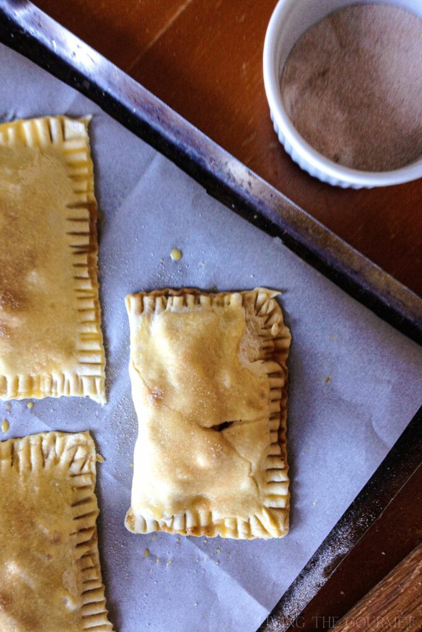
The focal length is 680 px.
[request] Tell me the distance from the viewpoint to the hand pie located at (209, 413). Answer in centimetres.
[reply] 31.9 centimetres.
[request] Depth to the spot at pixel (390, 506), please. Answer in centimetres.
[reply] 33.5 centimetres.
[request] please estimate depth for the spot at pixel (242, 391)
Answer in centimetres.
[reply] 32.3 centimetres.
